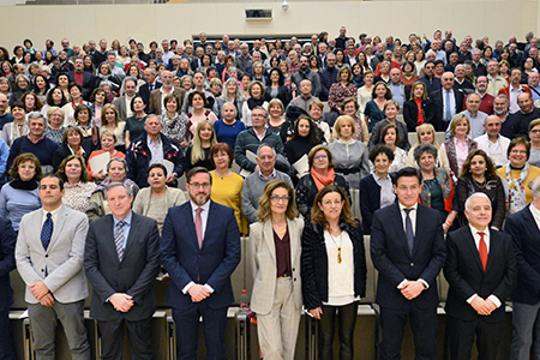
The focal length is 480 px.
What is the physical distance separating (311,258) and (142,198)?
4.30ft

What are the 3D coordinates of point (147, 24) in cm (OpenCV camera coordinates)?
(-368, -465, 1481)

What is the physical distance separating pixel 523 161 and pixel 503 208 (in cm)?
46

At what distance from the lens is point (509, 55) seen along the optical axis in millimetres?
8334

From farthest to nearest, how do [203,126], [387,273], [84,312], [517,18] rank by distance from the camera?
[517,18] → [203,126] → [84,312] → [387,273]

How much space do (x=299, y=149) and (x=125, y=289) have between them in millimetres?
2044

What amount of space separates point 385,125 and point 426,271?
1.79m

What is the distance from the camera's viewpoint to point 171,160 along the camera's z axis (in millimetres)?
4192

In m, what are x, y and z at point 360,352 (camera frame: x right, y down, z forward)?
(0.59, 1.12, 3.10)

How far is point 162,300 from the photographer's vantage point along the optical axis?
3.30 meters

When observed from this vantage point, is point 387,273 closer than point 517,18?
Yes

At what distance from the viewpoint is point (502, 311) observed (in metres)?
2.66

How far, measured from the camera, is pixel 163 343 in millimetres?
3060

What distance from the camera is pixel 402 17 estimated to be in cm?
1468

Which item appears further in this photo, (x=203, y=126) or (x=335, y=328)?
(x=203, y=126)

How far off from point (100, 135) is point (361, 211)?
8.03 feet

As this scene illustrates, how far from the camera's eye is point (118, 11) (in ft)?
48.4

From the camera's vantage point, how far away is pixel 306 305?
2.76m

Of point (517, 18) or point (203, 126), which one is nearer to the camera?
point (203, 126)

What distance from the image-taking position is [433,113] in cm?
554

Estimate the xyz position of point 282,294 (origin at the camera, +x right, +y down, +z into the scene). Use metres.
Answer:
(0.07, 0.65, 2.73)

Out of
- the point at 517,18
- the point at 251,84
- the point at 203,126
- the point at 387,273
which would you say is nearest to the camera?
the point at 387,273

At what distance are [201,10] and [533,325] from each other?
13980 millimetres
